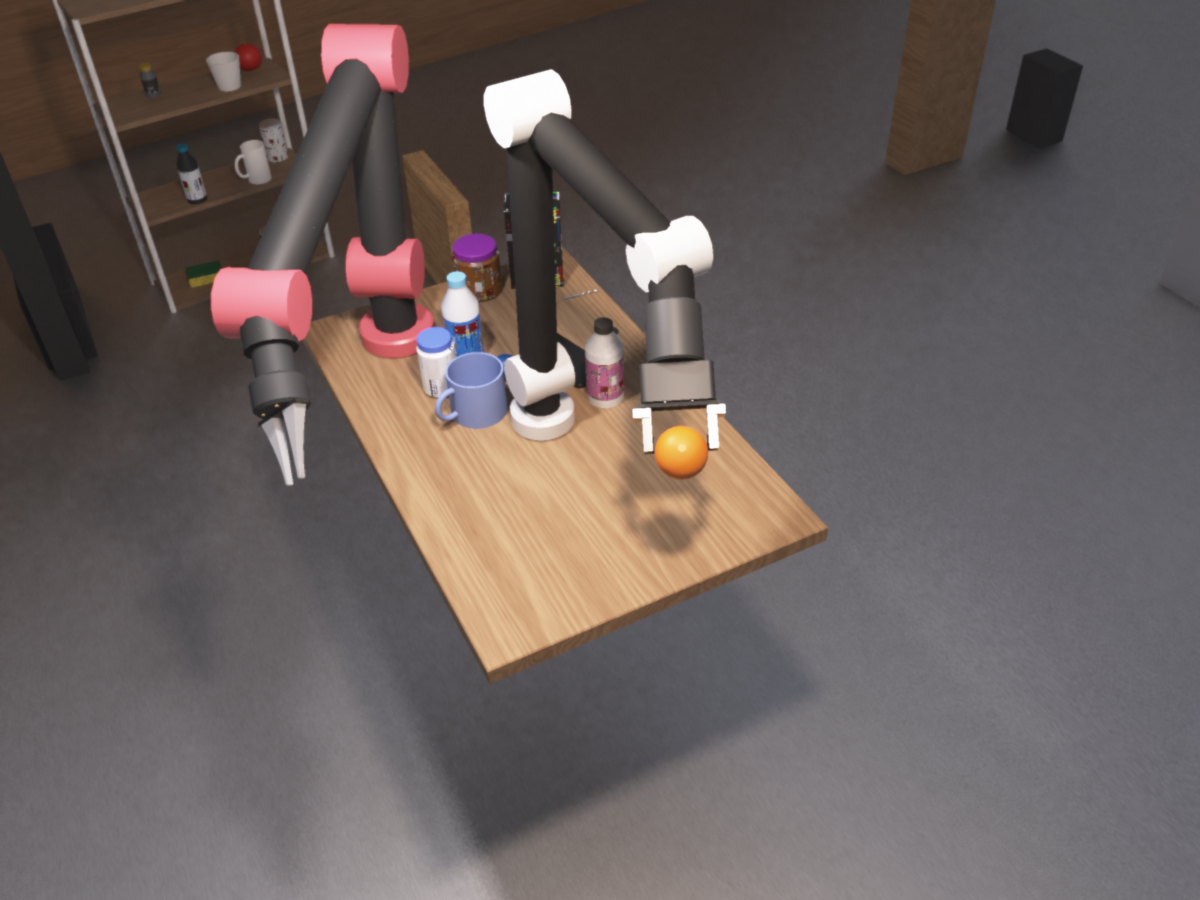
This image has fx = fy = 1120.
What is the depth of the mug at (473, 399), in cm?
185.7
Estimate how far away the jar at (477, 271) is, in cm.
200.6
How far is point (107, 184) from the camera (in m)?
4.091
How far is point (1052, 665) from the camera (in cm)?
239.4
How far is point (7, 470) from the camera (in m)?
2.942
